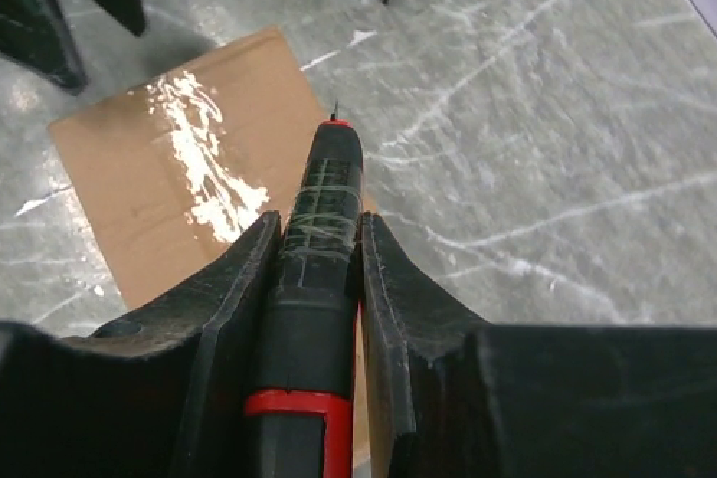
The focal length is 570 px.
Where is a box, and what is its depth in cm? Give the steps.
Position in the image: (177, 160)
Edges: (88, 218), (323, 110)
Size in pixels = sqrt((323 - 88)^2 + (218 - 110)^2) = 259 px
Actual size ≈ 16.0 cm
Depth = focal length * actual size / size in pixels = 570 * 16.0 / 259 = 35.2 cm
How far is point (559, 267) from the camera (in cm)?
46.2
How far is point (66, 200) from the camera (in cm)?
44.5
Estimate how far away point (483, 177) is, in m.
0.473
